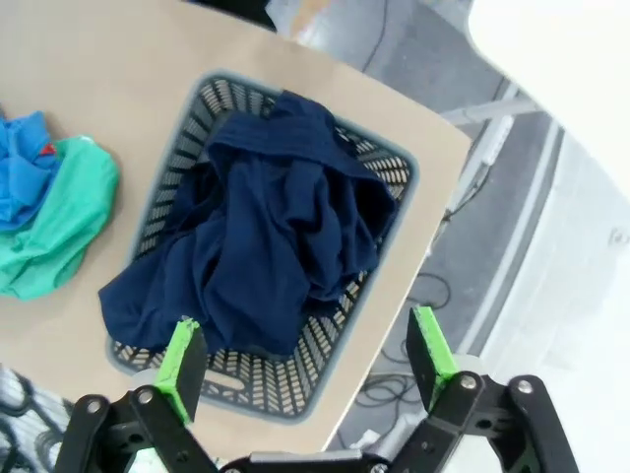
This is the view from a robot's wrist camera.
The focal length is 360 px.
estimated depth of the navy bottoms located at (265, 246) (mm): 276
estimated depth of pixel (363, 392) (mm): 1524
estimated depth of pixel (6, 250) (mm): 279
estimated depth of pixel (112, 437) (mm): 82
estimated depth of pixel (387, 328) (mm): 489
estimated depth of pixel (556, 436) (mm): 66
